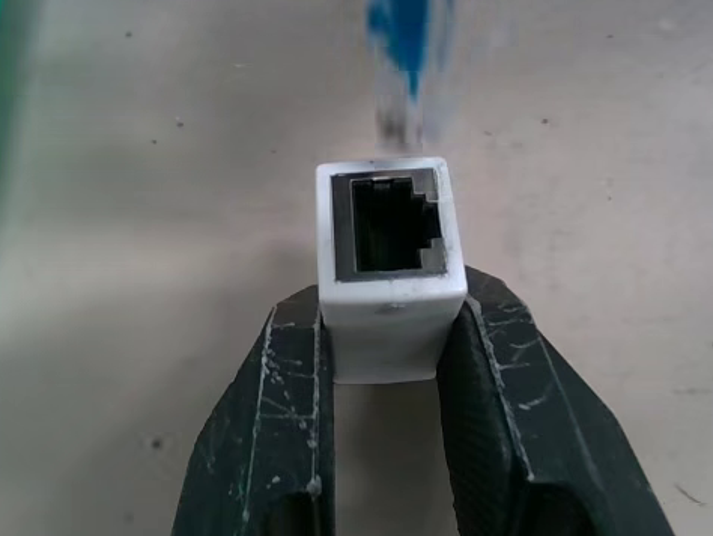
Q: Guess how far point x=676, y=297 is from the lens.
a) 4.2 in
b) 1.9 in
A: a
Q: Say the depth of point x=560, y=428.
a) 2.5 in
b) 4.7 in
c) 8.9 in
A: a
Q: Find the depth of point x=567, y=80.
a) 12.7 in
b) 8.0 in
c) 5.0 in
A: c
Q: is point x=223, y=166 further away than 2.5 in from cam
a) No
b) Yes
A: b
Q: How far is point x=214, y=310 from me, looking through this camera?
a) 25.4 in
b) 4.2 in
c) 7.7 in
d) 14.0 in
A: b
